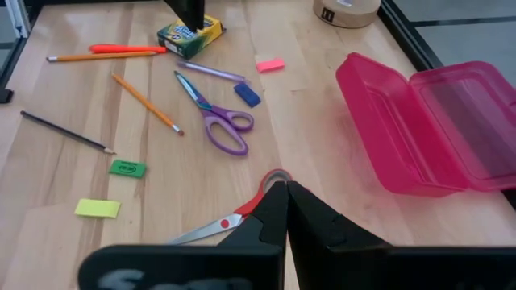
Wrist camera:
Estimate how far the orange pencil seen at (127, 87) sits to the left or right of the gripper tips. (Unit: m) Return JSON. Count right as positive.
Answer: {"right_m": -0.227}
How far laterally do the gripper fingers have to travel to be aligned with the red scissors? (Unit: m) Return JSON. Count right as positive.
Answer: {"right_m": -0.046}
In the direction the fingers point, how far is the red scissors ahead of the jaws? (Unit: m) Return JSON.
Answer: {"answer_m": 0.170}
The red scissors: how far above or below the gripper axis, as the wrist camera sees it? (Unit: m) Return JSON. Use signs: + is down.
Answer: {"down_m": 0.142}
if the hand moves 0.2 meters straight ahead, does it still fall short of the orange pencil seen at (127, 87)
Return JSON.
Answer: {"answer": true}
